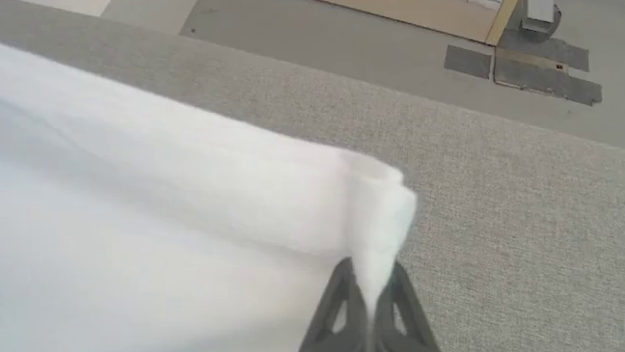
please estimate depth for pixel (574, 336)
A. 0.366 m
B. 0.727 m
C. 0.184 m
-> C.
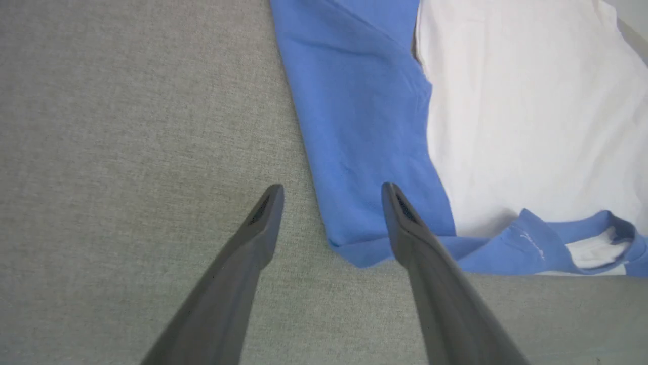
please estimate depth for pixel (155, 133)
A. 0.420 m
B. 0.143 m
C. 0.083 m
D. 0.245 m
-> B.
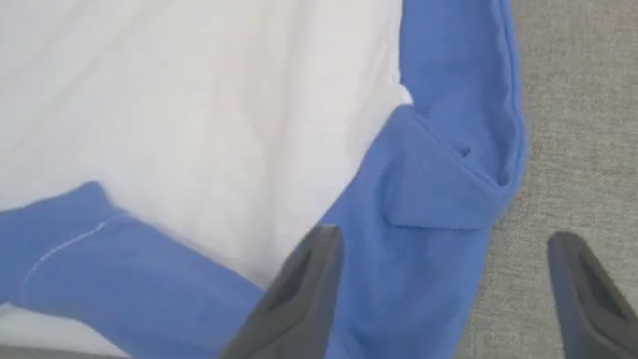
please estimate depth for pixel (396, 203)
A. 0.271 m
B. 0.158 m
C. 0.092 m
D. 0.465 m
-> B.
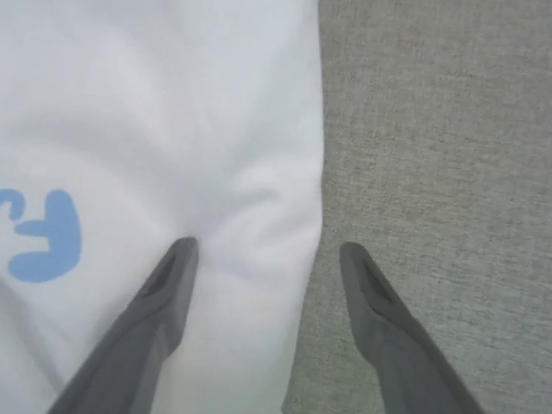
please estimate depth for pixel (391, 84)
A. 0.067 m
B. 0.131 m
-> B.
